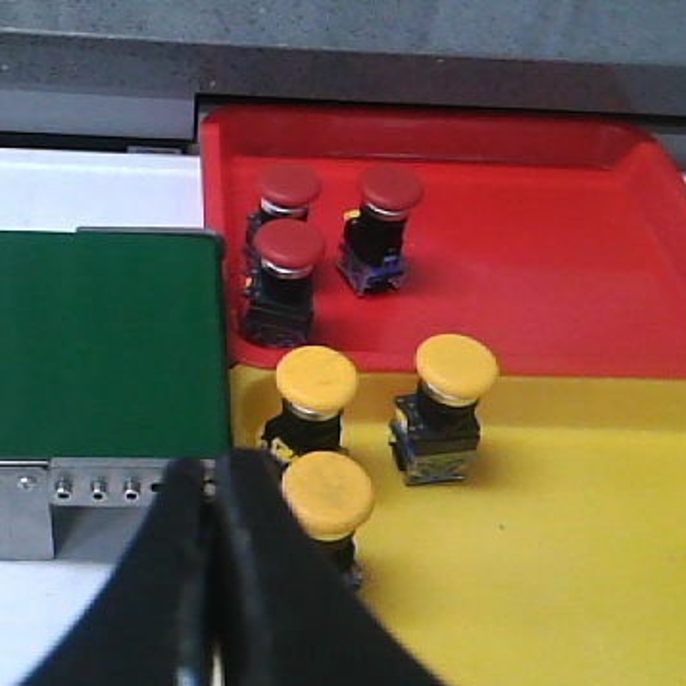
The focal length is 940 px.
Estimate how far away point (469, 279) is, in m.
0.592
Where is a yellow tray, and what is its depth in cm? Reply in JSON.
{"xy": [619, 588], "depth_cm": 43.8}
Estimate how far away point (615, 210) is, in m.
0.657
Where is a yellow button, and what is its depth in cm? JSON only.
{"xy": [316, 377], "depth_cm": 42.6}
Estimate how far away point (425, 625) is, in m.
0.419
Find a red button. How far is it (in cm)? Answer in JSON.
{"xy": [285, 243], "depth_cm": 49.5}
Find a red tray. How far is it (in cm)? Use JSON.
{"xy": [558, 245], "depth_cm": 62.5}
